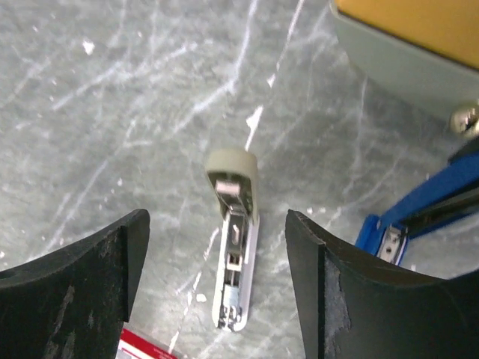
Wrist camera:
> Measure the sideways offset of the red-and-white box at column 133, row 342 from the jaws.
3.1 inches left.
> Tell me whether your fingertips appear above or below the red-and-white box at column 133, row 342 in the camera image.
Above.
